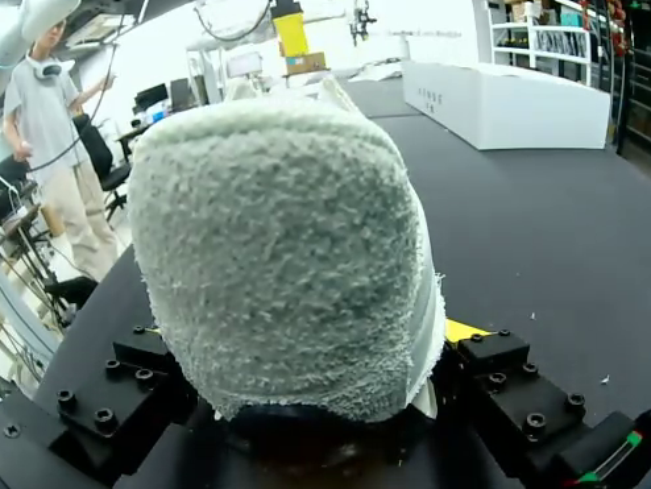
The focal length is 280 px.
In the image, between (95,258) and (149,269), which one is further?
(95,258)

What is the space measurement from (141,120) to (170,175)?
6.759 ft

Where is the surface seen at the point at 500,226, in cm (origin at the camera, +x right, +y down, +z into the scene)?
(13.2, -1.1, 18.1)

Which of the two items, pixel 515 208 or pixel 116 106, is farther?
pixel 116 106

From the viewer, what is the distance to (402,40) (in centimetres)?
298.1

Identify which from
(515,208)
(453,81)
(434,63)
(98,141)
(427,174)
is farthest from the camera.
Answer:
(98,141)

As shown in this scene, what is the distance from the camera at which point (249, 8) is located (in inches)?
49.98

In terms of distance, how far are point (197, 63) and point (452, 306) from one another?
83.43 inches

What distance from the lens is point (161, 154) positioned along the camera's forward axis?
3.9 cm

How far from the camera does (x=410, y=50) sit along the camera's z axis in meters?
3.058

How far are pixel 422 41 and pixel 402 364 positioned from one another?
4.291 m

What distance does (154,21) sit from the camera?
2781 millimetres

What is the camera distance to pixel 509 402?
0.049 m

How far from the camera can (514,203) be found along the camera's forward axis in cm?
19.9

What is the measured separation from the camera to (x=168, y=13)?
275.4 cm

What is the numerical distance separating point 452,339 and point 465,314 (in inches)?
2.35

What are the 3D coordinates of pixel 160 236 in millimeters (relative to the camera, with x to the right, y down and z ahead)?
(-29, -1, 43)

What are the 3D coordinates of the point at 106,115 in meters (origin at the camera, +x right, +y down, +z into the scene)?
(-3.693, -2.056, 3.212)

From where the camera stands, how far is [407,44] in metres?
3.006

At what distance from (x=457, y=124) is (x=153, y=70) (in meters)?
4.858

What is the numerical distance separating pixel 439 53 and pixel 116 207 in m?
4.470

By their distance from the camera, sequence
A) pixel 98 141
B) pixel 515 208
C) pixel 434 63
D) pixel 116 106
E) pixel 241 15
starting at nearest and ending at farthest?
pixel 515 208, pixel 434 63, pixel 241 15, pixel 98 141, pixel 116 106

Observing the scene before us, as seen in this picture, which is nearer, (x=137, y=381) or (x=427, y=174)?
(x=137, y=381)
